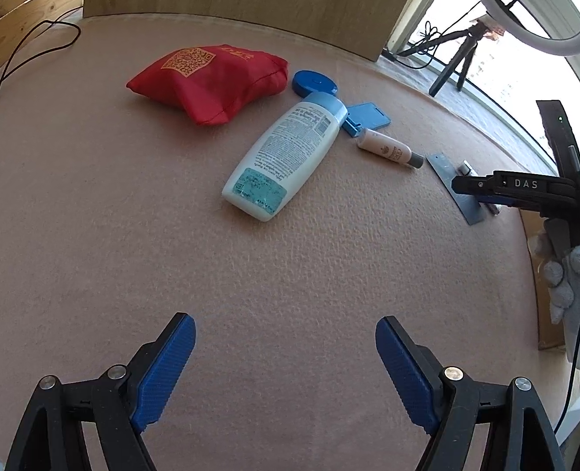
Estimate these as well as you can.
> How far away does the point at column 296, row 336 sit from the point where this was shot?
15 cm.
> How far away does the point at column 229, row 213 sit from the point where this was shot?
18 cm.
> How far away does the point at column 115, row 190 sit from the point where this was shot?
16 cm.
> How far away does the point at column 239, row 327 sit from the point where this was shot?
15 cm.
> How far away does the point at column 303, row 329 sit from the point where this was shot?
16 cm.
